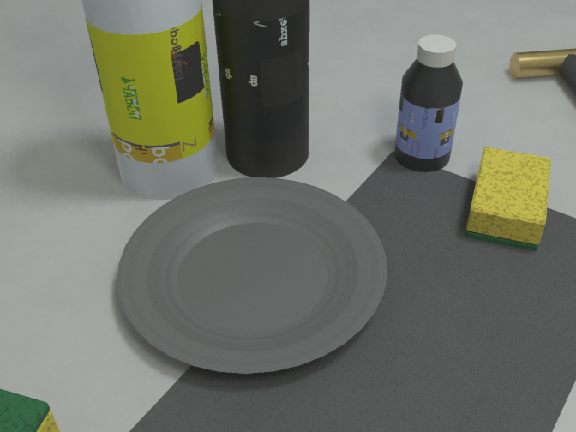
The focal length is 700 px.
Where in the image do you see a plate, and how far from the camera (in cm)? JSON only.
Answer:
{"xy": [252, 275], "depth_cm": 52.9}

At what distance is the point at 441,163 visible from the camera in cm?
62.2

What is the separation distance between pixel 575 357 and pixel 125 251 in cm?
32.8

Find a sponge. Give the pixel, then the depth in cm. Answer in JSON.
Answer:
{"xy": [510, 199], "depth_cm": 54.9}

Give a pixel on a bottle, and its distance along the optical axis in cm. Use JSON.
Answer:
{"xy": [429, 106], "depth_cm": 57.9}

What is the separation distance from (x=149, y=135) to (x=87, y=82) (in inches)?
9.07

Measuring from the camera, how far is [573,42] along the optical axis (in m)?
0.79

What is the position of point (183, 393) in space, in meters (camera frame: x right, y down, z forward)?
(-0.068, 0.116, 0.458)

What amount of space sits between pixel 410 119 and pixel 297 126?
0.311ft

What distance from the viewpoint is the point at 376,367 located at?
1.546ft

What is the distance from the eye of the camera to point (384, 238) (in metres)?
0.56

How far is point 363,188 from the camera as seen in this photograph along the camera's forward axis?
610 mm

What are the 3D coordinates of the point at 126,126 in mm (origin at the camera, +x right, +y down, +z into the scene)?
(-128, -71, 558)

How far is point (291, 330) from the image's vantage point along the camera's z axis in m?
0.49

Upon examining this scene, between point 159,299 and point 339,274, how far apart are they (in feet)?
0.44

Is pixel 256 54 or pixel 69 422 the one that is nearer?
pixel 69 422

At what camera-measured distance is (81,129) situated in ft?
2.24

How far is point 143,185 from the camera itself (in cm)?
59.6
